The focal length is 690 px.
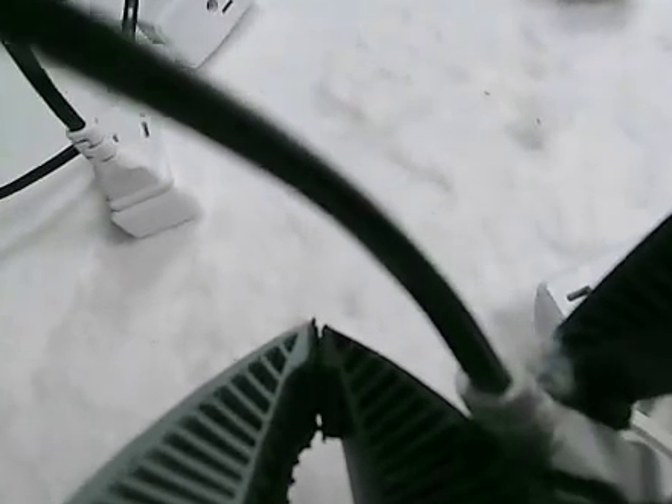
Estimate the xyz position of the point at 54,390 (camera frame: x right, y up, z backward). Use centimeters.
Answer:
(-9.6, -4.7, -24.1)

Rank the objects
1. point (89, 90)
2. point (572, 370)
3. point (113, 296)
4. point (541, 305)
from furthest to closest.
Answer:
1. point (89, 90)
2. point (113, 296)
3. point (541, 305)
4. point (572, 370)

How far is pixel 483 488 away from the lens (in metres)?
0.09

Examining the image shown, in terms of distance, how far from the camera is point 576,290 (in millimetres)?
185

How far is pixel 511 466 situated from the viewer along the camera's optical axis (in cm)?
9.3

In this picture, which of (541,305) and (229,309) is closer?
(541,305)

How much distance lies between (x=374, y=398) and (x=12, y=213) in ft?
0.74

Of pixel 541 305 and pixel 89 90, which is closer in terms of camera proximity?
pixel 541 305

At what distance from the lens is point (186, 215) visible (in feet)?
0.83

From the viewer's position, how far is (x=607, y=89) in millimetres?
233

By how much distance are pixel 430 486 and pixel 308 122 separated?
7.51 inches

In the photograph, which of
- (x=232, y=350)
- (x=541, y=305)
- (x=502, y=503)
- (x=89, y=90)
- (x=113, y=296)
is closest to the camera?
(x=502, y=503)

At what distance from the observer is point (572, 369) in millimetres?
110

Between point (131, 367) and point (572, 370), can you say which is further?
point (131, 367)

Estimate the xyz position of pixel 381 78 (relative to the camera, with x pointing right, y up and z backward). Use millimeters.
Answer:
(18, 67, -262)

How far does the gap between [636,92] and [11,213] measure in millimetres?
242

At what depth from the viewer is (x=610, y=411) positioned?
0.11 meters

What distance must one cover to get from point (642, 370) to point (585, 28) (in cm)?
18.2

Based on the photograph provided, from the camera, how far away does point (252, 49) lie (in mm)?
288

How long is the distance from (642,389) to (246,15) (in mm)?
245

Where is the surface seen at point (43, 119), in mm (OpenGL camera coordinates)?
(-127, 58, -303)

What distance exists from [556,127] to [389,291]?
0.266 ft

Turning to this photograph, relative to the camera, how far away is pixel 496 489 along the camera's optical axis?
8.9 cm
